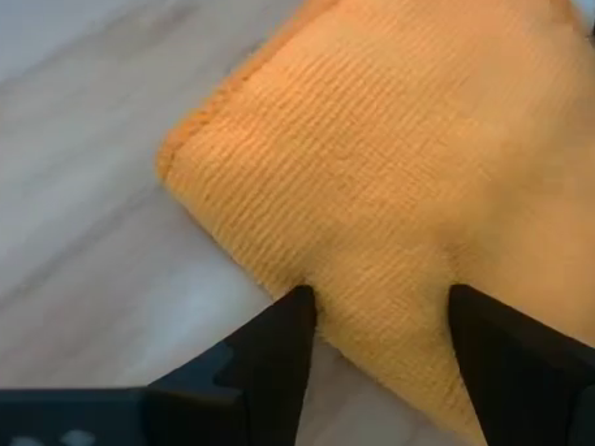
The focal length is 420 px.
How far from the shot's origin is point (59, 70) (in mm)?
132

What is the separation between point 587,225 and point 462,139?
0.045 meters

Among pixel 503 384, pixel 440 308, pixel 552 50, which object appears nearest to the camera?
pixel 503 384

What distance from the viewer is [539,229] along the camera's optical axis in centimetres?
11.2

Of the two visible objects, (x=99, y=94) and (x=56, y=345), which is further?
(x=99, y=94)

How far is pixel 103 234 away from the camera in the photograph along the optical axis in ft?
0.383

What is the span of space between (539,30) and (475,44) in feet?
0.082

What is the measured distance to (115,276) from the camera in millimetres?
113

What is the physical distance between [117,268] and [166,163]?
0.030m

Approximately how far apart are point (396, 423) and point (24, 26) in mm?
157

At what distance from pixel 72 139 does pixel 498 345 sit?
0.399ft

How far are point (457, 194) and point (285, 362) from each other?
0.063 m

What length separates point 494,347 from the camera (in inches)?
3.01

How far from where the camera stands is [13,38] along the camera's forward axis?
0.443ft

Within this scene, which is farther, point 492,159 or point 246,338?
point 492,159

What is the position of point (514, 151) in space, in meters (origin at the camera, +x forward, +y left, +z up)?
(0.114, -0.062, 0.020)

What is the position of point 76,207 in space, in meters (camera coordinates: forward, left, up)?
(0.119, 0.059, 0.004)

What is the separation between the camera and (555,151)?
117mm

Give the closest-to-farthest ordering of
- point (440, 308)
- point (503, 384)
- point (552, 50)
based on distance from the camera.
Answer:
point (503, 384) < point (440, 308) < point (552, 50)

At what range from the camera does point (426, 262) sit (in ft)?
0.345

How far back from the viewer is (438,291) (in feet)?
0.343

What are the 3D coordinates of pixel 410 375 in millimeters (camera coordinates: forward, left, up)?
(102, -28, -38)

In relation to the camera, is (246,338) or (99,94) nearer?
(246,338)
